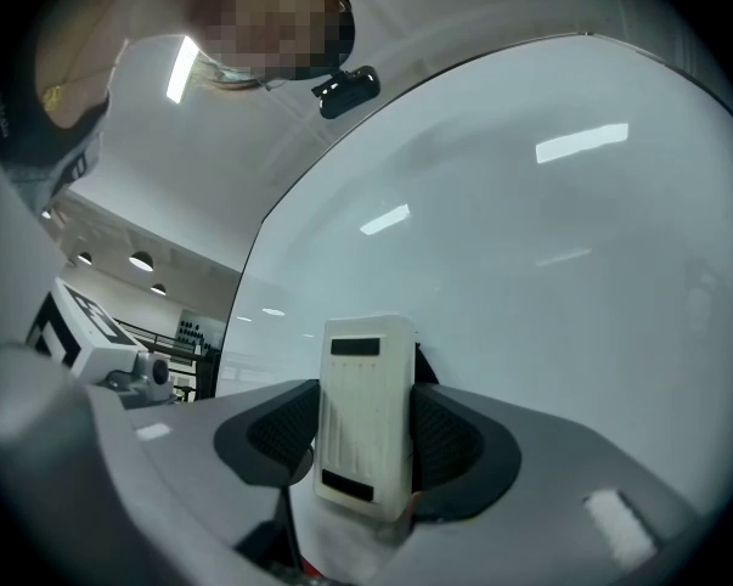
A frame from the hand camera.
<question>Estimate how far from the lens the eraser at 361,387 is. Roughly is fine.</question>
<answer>Depth: 9 cm.</answer>
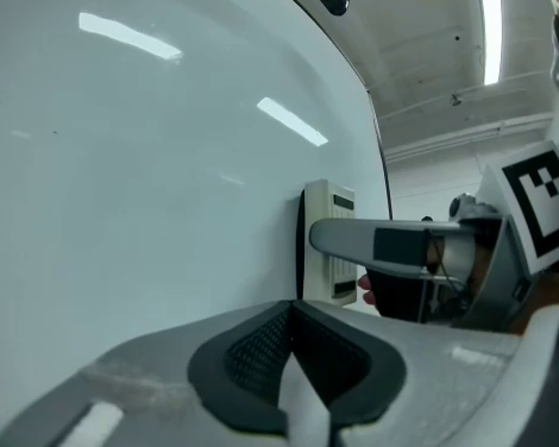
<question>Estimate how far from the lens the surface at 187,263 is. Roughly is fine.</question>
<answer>Depth: 11 cm.</answer>
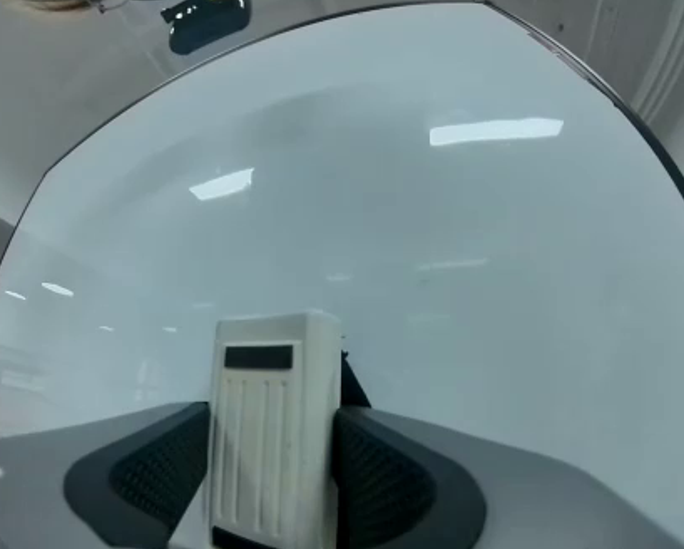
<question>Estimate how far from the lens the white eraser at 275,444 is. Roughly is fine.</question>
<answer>Depth: 8 cm.</answer>
